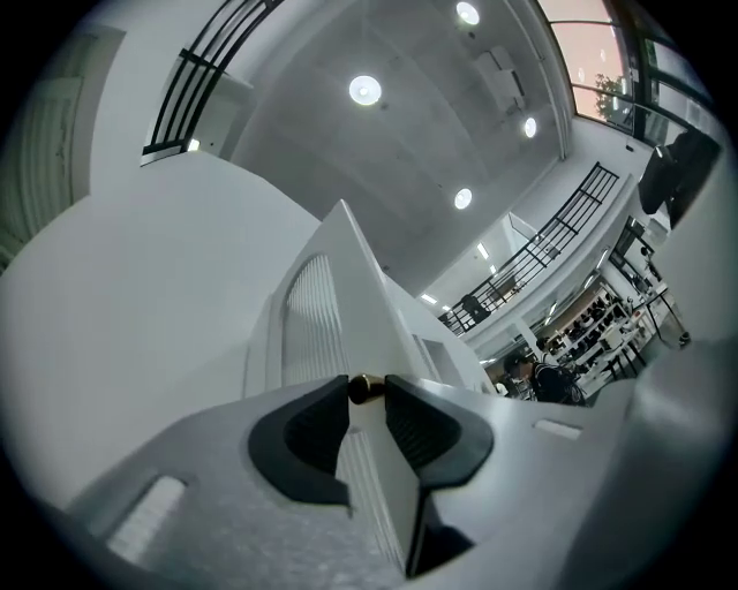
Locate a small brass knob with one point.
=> (363, 386)
